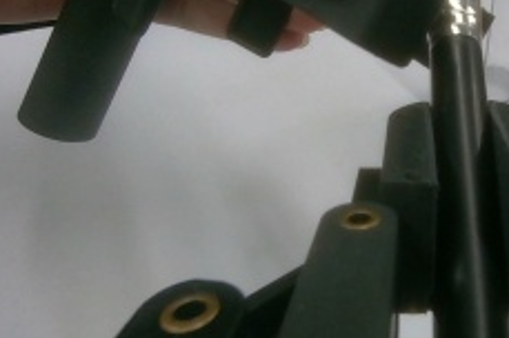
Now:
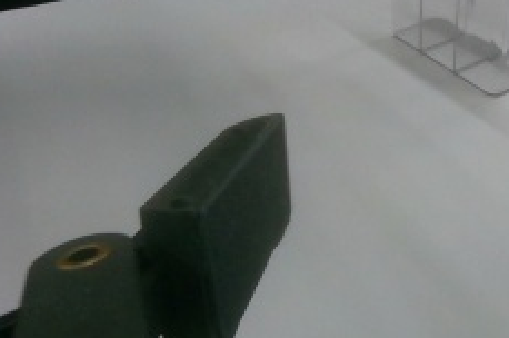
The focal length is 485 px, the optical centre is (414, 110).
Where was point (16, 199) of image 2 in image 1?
out of view
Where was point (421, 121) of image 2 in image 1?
hidden
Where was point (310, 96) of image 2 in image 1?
[349, 163]
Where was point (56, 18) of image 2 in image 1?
hidden
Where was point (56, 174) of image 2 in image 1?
[46, 254]
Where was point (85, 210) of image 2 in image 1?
[72, 311]
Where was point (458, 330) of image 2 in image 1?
out of view
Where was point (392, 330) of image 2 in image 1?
out of view
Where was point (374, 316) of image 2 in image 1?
out of view
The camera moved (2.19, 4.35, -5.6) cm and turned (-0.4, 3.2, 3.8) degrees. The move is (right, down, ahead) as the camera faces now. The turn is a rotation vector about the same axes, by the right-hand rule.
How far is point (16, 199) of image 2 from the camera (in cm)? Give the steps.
In image 1: out of view, so can't triangulate
Depth ≈ 26.6 cm
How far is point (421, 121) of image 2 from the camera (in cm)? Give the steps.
In image 1: hidden, so can't triangulate
Depth ≈ 33.0 cm
